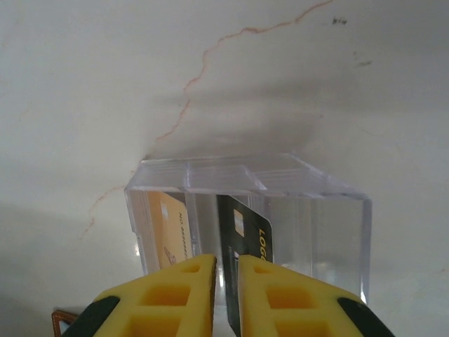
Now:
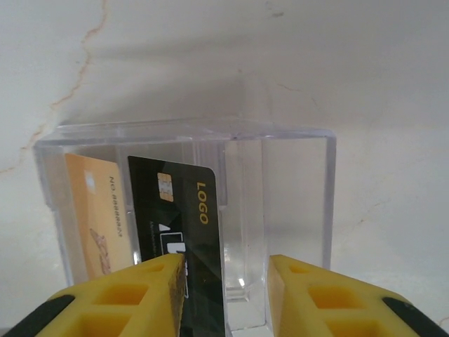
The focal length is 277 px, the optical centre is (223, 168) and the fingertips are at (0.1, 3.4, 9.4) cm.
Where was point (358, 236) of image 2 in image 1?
[436, 285]
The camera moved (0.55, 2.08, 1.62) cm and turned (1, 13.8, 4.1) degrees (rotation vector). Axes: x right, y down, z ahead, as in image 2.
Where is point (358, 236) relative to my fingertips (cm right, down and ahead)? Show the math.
Match in image 1: (436, 285)
Lens distortion: small
With the camera's turn undone = (436, 285) rotated by (-1, -13.8, -4.1) degrees = (352, 263)
Disparity in y = 263 − 236 = 27 px
Pixels from centre = 263 − 168 = 95 px
Depth = (focal length × move down − pixels from centre × move ahead) ÷ disparity = (277 × 2.08 − 95 × 1.62) ÷ 27 = (576.16 − 153.9) ÷ 27 = 422.26 ÷ 27 = 15.6 cm
Right of the camera = (x − centre x) × depth ÷ focal length = (358 − 223) × 15.6 ÷ 277 = 7.6 cm
Down from the camera = (y − centre y) × depth ÷ focal length = (236 − 168) × 15.6 ÷ 277 = 3.8 cm
From the fingertips = (right, down, depth) − fingertips = (7.6, 3.8, 15.6) − (0.1, 3.4, 9.4) = (7.5, 0.4, 6.2) cm
Would the fingertips close on that exact spot? no
